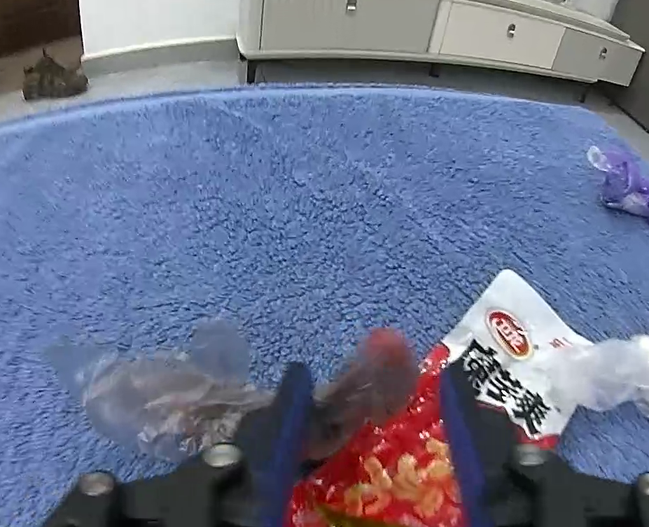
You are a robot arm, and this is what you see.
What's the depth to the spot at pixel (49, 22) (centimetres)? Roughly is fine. 154 centimeters
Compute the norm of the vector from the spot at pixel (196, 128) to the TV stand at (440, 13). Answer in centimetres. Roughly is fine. 129 centimeters
